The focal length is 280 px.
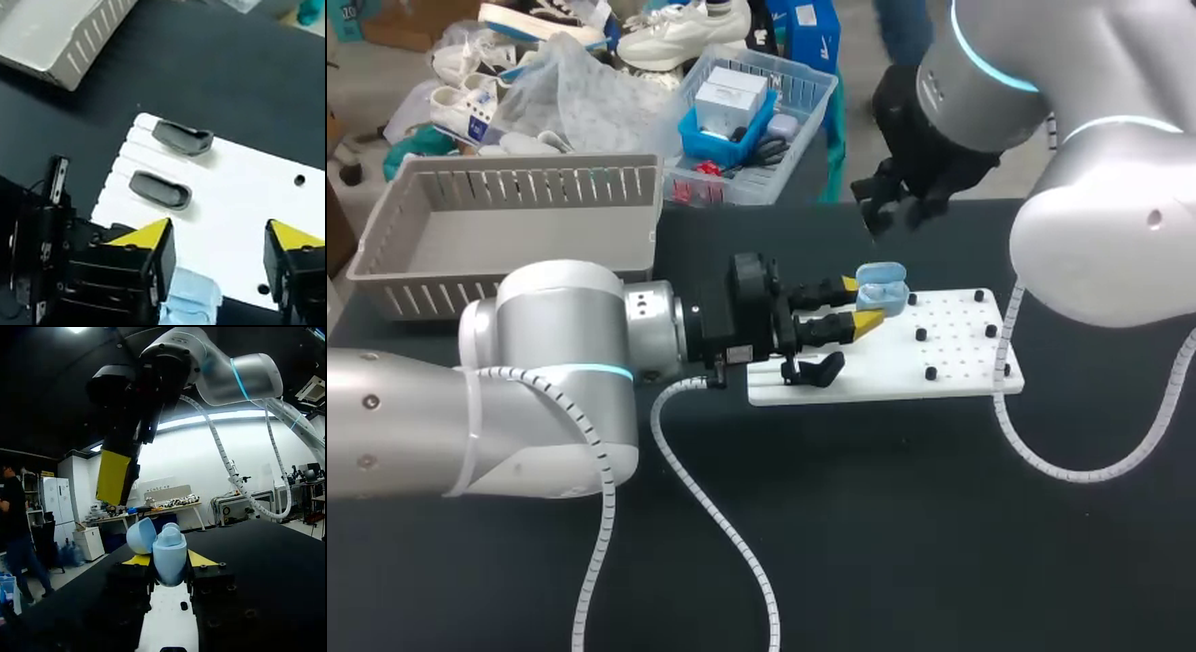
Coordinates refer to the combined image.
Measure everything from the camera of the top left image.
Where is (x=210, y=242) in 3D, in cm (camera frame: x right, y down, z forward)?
(4.6, 8.4, 28.3)

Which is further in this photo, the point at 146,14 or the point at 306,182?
the point at 146,14

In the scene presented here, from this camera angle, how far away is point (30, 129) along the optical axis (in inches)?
15.20

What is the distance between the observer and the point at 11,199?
184 millimetres

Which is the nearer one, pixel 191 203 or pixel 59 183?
pixel 59 183

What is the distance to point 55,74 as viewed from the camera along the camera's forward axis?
0.330 m

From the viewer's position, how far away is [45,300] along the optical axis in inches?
6.88

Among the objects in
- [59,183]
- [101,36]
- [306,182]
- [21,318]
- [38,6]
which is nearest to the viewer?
[59,183]

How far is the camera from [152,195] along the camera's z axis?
28.4 cm

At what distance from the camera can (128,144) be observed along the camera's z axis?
1.098ft

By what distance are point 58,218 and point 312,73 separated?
332mm

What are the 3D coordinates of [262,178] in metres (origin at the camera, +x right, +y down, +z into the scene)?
(0.105, 0.018, 0.288)

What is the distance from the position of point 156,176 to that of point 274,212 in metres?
0.127

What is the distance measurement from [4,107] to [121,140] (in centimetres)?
23.1

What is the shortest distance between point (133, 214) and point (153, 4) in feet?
1.067

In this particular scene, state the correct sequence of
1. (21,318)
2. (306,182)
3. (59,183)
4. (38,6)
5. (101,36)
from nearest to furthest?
1. (59,183)
2. (306,182)
3. (21,318)
4. (101,36)
5. (38,6)

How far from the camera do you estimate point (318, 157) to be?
0.286 metres

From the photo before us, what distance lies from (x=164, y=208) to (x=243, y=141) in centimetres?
11.7

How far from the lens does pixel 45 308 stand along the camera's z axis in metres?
0.185

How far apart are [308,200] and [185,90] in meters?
0.198

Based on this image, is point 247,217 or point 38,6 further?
point 38,6

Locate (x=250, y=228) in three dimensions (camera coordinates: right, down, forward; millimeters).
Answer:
(87, 71, 277)

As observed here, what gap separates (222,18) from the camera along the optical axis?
0.372 m
